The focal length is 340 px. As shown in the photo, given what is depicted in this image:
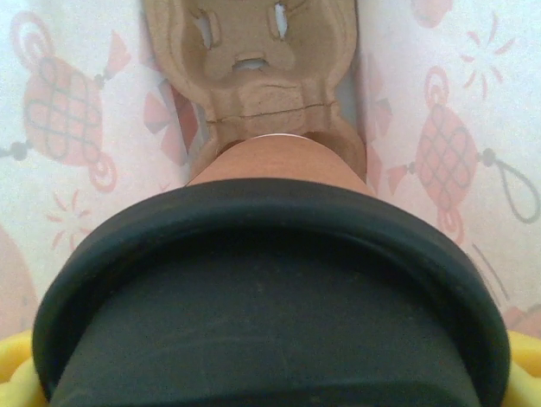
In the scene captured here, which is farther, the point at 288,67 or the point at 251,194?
the point at 288,67

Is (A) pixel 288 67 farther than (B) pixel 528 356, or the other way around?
(A) pixel 288 67

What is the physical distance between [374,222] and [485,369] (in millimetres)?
35

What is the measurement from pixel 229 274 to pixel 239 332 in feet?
0.04

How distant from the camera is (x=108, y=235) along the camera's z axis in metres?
0.06

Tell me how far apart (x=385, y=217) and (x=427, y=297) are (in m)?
0.02

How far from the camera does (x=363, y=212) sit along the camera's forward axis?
0.06 m

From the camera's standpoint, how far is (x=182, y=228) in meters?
0.06

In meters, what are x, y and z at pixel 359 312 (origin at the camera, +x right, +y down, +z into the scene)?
(0.016, 0.020, 0.061)

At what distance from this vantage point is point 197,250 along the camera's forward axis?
6.7 cm

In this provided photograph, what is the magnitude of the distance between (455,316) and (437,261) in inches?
0.68

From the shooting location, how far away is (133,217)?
0.215 feet

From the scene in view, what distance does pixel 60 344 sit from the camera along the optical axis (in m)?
0.07

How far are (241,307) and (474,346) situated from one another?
48 mm

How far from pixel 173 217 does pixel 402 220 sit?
0.04 metres

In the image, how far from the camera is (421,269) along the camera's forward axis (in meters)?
0.07

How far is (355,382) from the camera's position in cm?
5.1

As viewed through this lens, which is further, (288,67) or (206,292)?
(288,67)

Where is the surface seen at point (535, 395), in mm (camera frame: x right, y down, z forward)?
(45, 33, 57)

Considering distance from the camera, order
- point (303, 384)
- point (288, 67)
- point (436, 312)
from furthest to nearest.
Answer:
point (288, 67)
point (436, 312)
point (303, 384)

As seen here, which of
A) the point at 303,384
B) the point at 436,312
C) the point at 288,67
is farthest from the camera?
the point at 288,67

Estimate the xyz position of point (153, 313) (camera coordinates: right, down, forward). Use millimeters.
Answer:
(-20, 19, 58)

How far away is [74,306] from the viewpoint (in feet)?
0.23
